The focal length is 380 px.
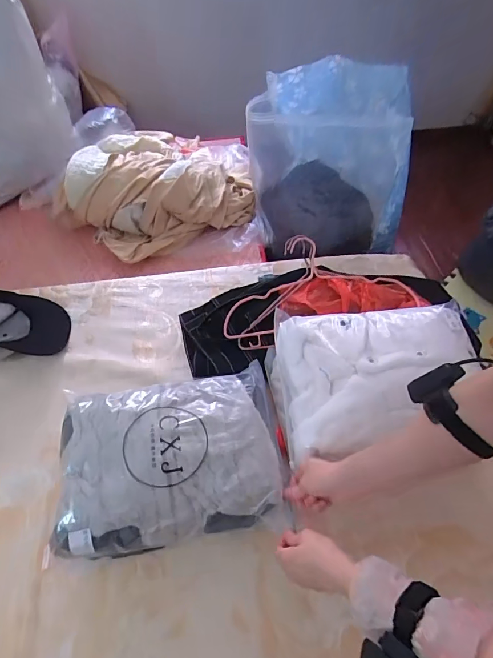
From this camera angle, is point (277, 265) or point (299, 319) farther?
point (277, 265)

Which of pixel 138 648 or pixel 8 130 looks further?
pixel 8 130

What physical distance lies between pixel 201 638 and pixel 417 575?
364 mm

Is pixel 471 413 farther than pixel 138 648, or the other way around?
pixel 138 648

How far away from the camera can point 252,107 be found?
99.0 centimetres

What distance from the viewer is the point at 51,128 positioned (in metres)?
1.38

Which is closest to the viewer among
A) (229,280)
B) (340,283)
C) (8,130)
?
(340,283)

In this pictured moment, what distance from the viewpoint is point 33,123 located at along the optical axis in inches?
51.77

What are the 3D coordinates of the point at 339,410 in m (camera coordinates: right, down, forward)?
(0.159, 0.139, 0.651)

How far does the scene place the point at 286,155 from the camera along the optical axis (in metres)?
1.30

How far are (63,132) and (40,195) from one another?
0.816ft

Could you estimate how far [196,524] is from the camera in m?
0.57

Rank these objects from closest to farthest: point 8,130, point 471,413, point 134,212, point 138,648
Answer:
point 471,413
point 138,648
point 134,212
point 8,130

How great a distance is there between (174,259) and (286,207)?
39.6 centimetres

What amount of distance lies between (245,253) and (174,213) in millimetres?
255

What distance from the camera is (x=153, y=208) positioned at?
1.17 m

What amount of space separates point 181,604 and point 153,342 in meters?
0.52

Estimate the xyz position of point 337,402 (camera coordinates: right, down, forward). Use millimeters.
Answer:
(158, 127, 658)

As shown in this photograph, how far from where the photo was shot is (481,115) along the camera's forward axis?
7.505 feet

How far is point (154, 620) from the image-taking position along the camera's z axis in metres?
0.62

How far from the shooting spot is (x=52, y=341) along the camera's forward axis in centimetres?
88.2

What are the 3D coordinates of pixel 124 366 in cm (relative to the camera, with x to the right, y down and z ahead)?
(-28.0, 8.7, 86.8)

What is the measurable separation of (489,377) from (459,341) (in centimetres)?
28.7
